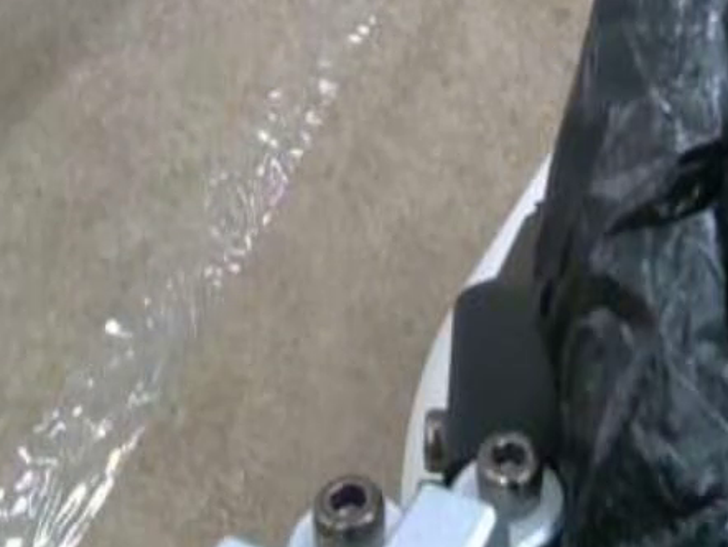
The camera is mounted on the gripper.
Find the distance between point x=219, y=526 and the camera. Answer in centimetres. approx. 44.0 centimetres
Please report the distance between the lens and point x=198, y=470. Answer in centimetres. approx. 45.1 centimetres
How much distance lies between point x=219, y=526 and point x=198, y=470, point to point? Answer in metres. approx. 0.027 metres
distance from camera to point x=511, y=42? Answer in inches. approx. 23.2 inches
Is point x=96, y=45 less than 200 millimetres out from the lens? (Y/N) N
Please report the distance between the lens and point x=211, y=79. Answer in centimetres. approx. 55.2 centimetres
